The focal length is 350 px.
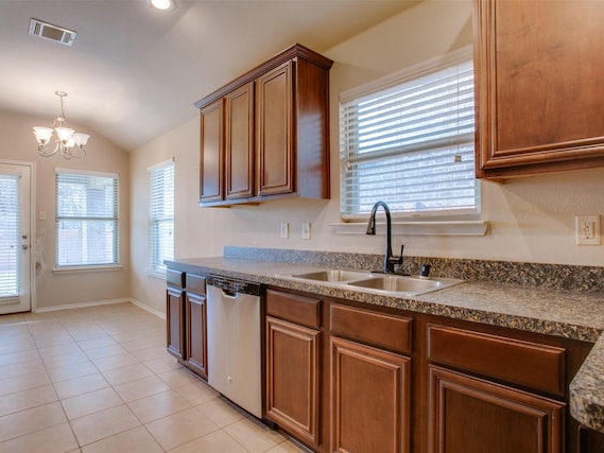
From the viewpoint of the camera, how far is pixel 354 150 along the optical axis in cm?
245

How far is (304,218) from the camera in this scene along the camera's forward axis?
9.08ft

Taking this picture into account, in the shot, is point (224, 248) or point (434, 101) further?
point (224, 248)

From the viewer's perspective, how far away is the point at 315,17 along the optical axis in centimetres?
233

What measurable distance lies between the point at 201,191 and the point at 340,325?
2193 mm

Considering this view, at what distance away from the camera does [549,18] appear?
1322 millimetres

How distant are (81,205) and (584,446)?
6203 millimetres

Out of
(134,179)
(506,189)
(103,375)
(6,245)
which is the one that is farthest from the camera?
(134,179)

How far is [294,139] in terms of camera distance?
7.78 ft

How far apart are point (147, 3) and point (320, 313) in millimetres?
2523

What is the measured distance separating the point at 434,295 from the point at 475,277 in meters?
0.53

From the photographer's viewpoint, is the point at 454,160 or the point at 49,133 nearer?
the point at 454,160

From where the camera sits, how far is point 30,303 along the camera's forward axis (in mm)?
4950

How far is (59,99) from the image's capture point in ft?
14.3

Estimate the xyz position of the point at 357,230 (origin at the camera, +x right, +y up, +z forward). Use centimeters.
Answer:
(37, -3, 236)

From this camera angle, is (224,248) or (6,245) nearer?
(224,248)

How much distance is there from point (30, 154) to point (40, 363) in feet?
10.6

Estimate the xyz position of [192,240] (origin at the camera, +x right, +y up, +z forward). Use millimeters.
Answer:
(-1322, -167, 4209)

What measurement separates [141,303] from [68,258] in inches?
50.6

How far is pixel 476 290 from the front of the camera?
1.53m

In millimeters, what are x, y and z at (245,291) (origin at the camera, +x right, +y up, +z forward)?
(-349, -402, 2161)

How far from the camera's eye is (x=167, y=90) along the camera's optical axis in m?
3.75

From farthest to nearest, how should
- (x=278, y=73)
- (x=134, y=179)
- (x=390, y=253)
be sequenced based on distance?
(x=134, y=179)
(x=278, y=73)
(x=390, y=253)
